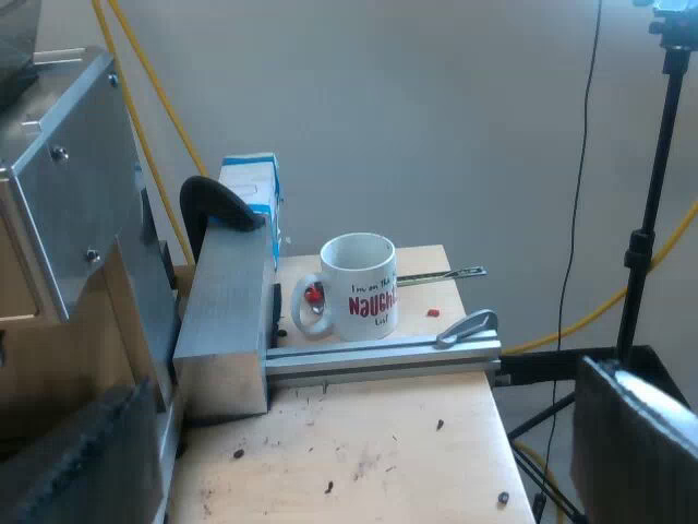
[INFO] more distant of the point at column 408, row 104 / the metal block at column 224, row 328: the point at column 408, row 104
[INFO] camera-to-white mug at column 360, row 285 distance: 696 mm
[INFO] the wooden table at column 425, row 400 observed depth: 656 mm
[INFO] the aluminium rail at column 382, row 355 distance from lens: 668 mm
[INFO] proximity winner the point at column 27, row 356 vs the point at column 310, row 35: the point at column 27, row 356
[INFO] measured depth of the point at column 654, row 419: 85 mm
